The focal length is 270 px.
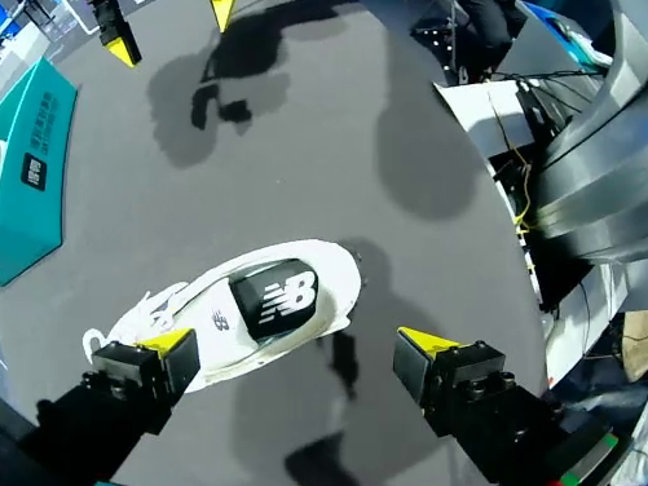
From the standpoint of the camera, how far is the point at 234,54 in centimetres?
33.5

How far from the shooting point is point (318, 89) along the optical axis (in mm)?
320

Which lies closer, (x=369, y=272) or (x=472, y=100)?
(x=369, y=272)

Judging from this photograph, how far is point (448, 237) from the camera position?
0.28m

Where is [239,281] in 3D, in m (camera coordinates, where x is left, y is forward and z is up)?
(0.060, 0.189, -0.028)

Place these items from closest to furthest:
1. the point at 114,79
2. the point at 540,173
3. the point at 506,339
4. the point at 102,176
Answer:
the point at 506,339 → the point at 102,176 → the point at 114,79 → the point at 540,173

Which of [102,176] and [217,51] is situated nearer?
[102,176]

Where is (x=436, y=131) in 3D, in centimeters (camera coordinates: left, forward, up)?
(-14.6, 31.0, 14.2)

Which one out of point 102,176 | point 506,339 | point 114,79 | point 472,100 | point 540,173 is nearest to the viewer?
point 506,339

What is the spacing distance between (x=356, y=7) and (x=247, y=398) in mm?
626

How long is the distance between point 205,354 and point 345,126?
285mm

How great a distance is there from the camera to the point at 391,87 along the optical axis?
32.2 cm

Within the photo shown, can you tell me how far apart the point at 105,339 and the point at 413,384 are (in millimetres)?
362

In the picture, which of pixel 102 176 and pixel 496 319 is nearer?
pixel 496 319

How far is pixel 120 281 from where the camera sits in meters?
0.27

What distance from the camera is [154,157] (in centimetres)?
30.2

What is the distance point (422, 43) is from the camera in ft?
4.17

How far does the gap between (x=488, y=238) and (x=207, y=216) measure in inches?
12.90

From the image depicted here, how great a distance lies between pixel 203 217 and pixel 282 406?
0.23 metres

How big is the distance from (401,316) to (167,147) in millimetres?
352

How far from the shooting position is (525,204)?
0.53 meters

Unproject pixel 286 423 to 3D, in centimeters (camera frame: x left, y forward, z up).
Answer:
(3.7, 24.6, -19.4)

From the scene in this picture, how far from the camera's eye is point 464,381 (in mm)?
66
